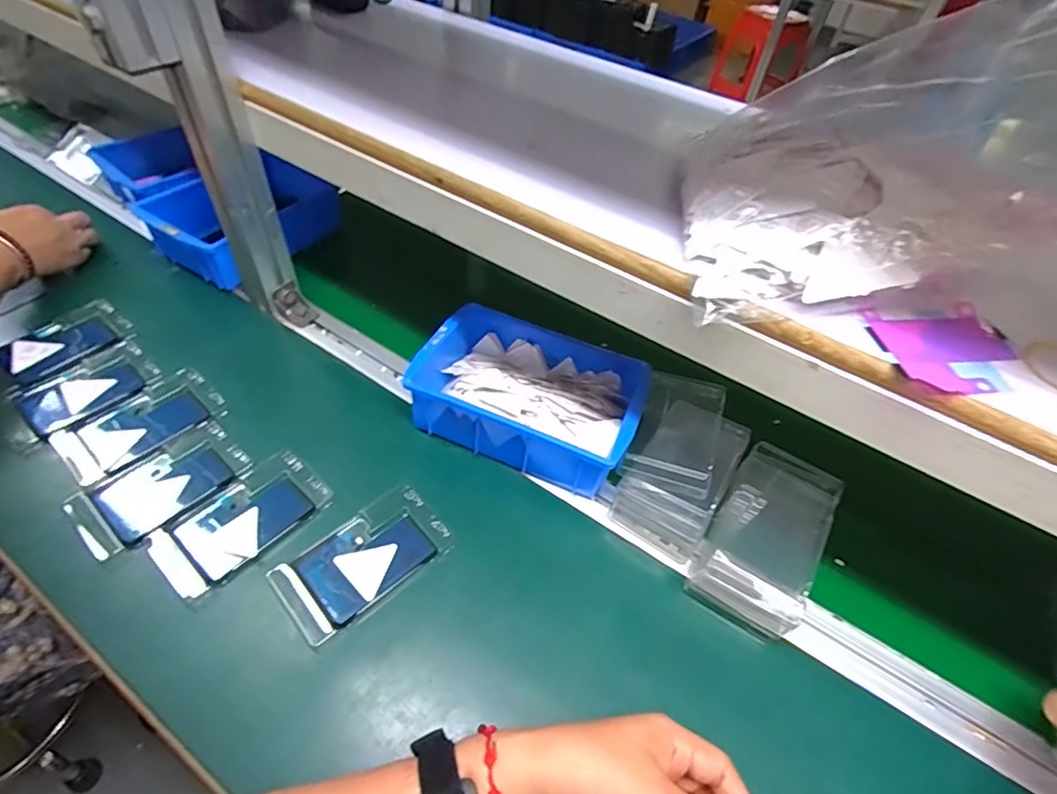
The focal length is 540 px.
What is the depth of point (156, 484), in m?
0.437
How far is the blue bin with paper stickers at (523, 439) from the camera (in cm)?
52.2
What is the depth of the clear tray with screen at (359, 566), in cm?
42.5
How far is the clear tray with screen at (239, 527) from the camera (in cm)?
44.0
